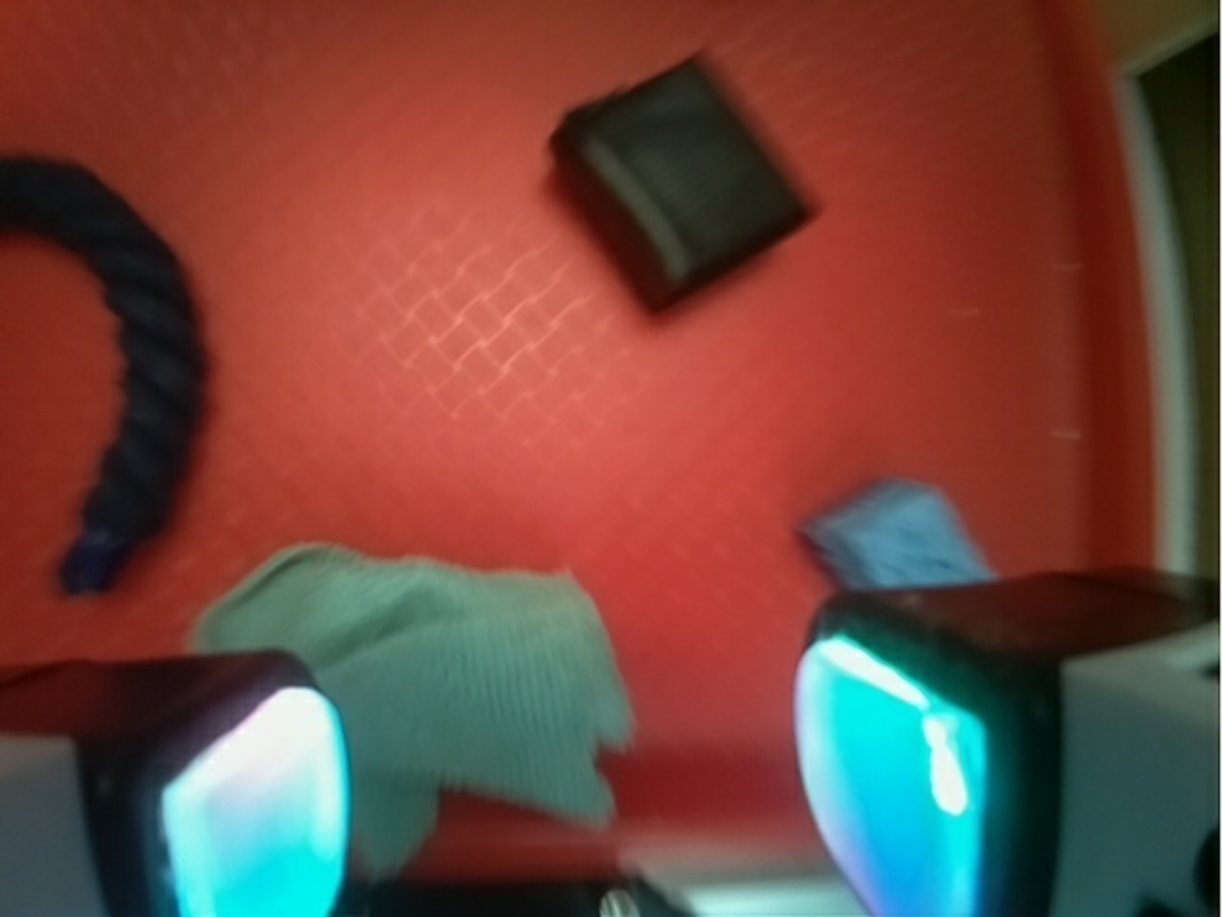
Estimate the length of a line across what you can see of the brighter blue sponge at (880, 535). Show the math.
True span ~ 3.6 cm
Endpoints: (811, 540), (965, 530)
Apparent span = sqrt((965 - 811)**2 + (540 - 530)**2) = 154 px
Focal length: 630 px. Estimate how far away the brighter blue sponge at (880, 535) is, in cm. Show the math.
Distance = focal length * true span / apparent span = 630 * 3.6 / 154 = 14.7 cm
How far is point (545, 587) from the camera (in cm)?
13.3
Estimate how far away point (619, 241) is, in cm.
14.4
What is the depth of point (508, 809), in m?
0.14
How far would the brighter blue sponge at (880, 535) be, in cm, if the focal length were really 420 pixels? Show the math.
Distance = focal length * true span / apparent span = 420 * 3.6 / 154 = 9.8 cm
